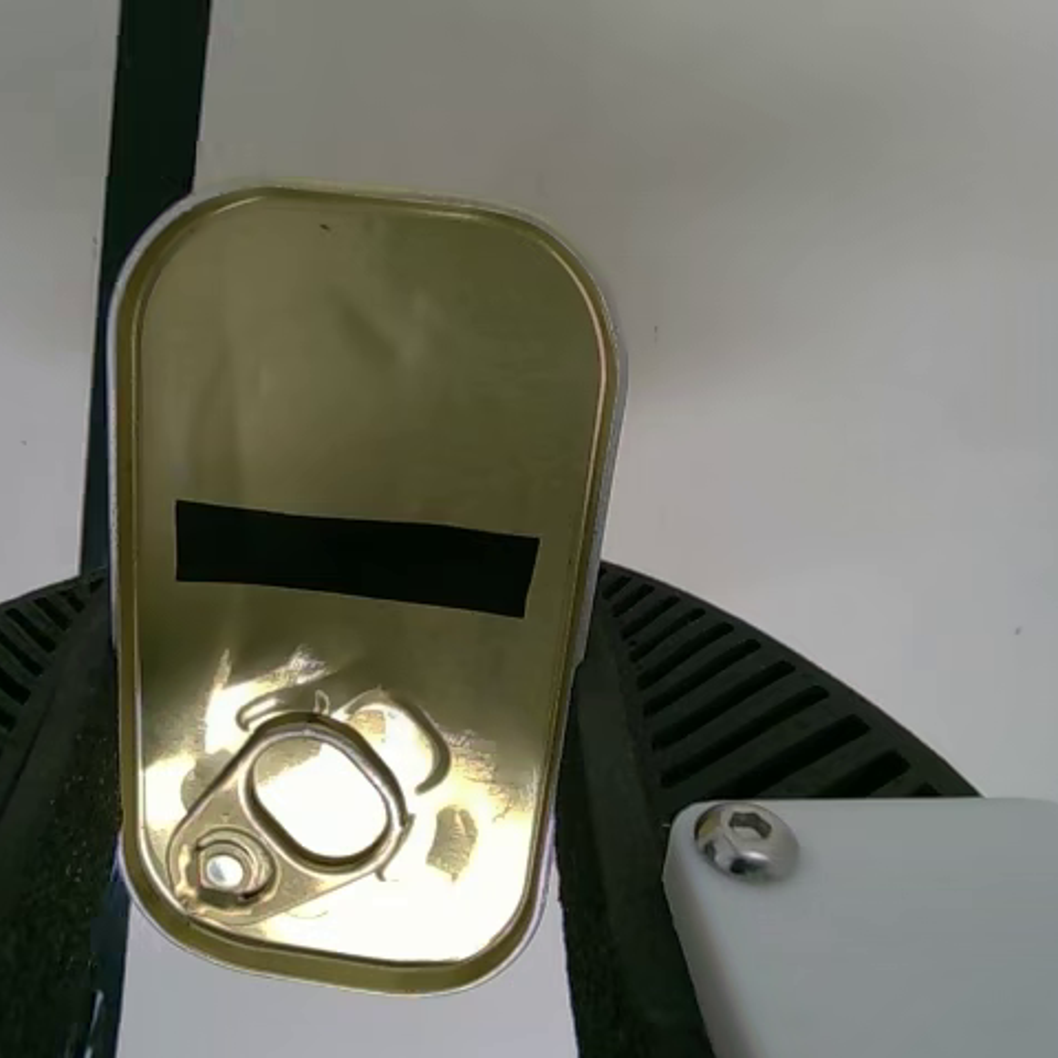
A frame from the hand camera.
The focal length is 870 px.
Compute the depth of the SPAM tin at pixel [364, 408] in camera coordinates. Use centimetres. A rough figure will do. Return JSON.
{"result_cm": 9}
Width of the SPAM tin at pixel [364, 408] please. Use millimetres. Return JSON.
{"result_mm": 54}
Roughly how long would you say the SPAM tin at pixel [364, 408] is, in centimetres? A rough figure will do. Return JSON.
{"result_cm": 9}
